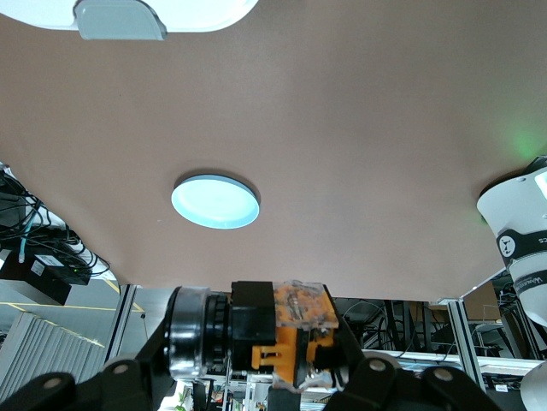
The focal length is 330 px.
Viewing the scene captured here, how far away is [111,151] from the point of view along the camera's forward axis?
596 mm

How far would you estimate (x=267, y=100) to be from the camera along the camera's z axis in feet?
1.602

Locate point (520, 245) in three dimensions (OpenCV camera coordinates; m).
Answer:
(0.409, 0.064, 0.546)

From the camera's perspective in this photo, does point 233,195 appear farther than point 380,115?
Yes

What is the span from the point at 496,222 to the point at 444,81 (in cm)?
30.4

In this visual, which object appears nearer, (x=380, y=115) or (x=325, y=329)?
(x=325, y=329)

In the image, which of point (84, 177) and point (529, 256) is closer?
point (529, 256)

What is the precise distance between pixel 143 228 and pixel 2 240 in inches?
14.31

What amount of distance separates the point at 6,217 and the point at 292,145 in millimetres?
717

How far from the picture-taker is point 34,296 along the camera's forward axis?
3.310ft

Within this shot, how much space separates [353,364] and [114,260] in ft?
3.380

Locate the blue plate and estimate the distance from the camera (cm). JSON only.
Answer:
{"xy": [216, 200], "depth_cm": 70.5}

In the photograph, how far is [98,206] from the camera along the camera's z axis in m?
0.750

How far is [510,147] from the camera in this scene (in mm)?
538

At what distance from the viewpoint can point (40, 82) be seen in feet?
1.572

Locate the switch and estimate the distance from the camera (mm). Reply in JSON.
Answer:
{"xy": [265, 337], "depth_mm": 121}

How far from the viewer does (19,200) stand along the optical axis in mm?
745

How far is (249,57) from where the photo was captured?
0.433 meters

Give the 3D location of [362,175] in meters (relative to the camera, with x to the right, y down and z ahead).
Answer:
(0.162, -0.057, 0.615)
